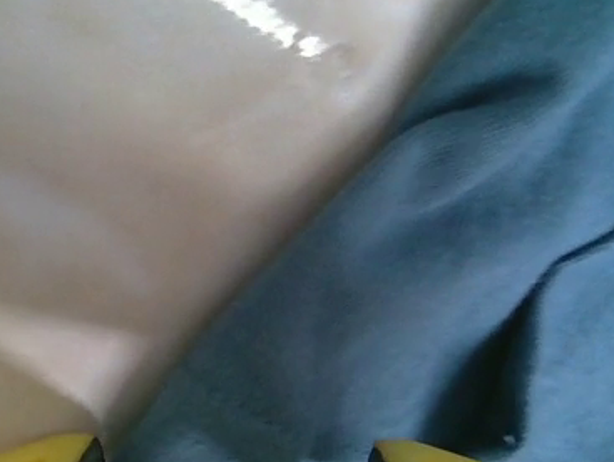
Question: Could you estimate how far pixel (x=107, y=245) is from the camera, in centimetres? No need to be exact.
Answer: about 8 cm

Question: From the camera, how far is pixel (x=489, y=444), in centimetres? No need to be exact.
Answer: about 11 cm

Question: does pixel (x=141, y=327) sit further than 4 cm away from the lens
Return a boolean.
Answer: true

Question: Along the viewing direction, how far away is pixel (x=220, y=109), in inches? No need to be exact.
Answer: about 3 in

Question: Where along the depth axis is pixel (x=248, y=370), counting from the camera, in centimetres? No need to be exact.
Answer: about 9 cm

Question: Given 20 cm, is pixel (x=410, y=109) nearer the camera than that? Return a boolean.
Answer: true

